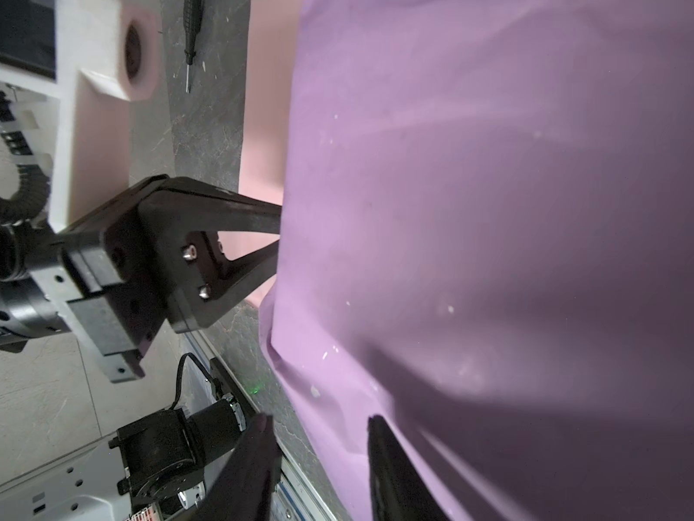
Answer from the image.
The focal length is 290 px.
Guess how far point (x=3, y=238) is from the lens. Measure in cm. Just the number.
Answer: 11.8
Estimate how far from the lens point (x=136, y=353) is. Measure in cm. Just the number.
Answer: 12.1
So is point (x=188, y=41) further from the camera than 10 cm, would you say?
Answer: yep
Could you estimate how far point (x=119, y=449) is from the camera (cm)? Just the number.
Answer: 29.7
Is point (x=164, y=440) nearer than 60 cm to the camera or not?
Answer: yep
